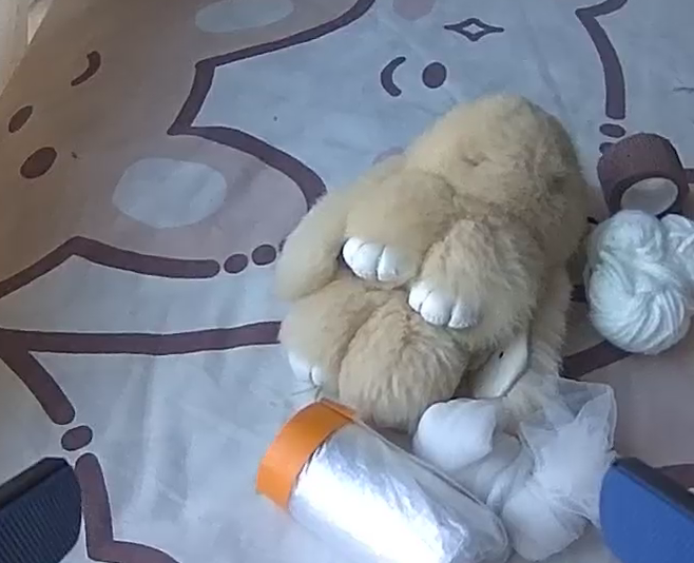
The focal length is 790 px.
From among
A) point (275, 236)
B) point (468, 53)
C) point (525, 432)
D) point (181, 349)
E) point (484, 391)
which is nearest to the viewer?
point (525, 432)

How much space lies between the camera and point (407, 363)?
30.1cm

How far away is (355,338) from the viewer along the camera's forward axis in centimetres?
31.1

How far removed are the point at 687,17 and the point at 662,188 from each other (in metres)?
0.21

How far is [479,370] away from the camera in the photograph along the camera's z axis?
316 millimetres

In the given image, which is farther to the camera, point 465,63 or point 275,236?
point 465,63

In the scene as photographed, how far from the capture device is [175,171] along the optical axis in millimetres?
424

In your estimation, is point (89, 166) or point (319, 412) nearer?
point (319, 412)

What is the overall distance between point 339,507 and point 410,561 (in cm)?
3.2

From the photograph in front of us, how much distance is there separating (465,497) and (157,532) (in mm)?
126

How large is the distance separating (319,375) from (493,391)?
0.07 m

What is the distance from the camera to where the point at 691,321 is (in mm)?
348

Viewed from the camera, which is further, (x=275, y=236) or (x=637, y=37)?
(x=637, y=37)

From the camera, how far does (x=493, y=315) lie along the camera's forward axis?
0.978 feet

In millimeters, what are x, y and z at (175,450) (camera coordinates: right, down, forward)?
(-73, 73, 327)

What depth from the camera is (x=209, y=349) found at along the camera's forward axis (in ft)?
1.17

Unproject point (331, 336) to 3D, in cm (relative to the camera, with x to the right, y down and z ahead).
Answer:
(-0.6, 2.2, 31.3)

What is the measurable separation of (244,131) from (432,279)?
18.7 cm

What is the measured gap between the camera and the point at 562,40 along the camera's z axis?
0.48m

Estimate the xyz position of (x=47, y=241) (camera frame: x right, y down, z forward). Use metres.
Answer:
(-0.161, -0.021, 0.404)

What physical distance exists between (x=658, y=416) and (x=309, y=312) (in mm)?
158

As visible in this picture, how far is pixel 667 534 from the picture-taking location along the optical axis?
10.9 centimetres

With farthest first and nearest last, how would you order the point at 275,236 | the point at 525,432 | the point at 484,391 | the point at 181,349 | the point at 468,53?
the point at 468,53 > the point at 275,236 > the point at 181,349 > the point at 484,391 > the point at 525,432
